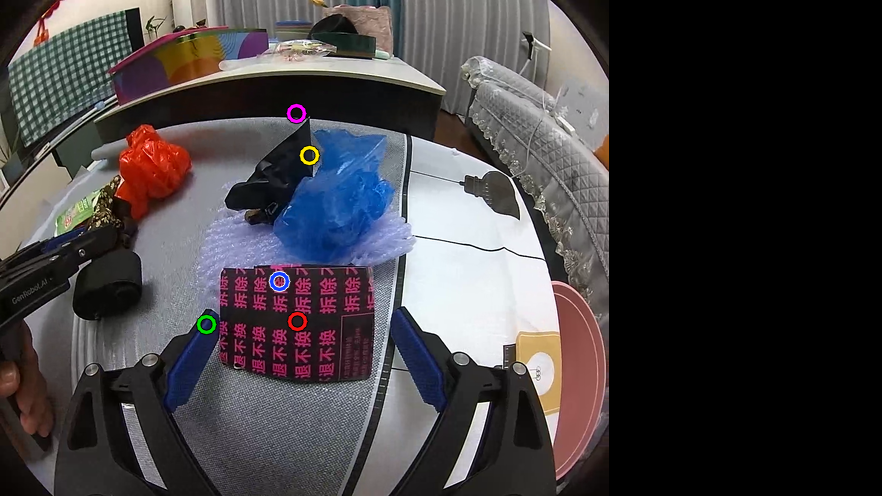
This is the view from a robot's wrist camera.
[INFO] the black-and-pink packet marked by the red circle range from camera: 10 centimetres
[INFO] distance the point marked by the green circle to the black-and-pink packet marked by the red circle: 4 centimetres
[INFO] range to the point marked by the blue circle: 11 centimetres
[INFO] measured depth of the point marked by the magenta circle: 20 centimetres
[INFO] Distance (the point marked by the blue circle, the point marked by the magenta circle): 18 centimetres
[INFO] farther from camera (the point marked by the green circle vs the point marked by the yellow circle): the point marked by the yellow circle
